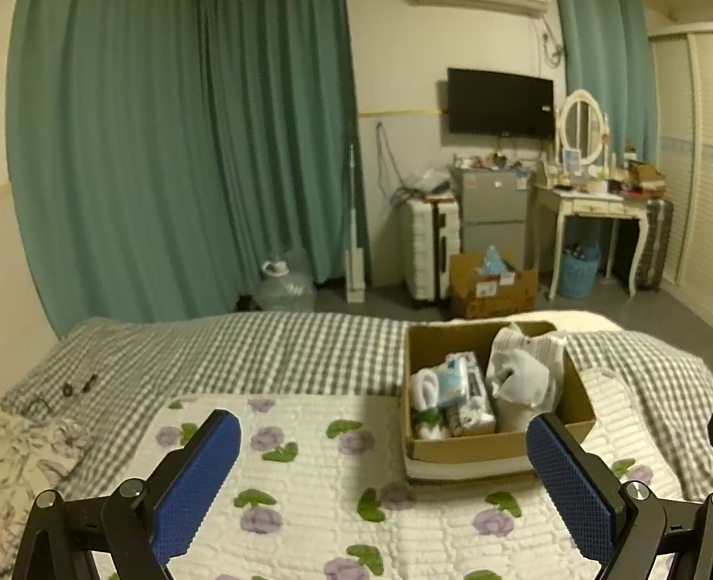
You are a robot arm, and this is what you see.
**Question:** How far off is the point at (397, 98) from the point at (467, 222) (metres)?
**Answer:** 0.90 metres

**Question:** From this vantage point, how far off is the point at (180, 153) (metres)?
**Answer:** 1.59 metres

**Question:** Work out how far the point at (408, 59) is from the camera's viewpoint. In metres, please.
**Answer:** 1.82 metres

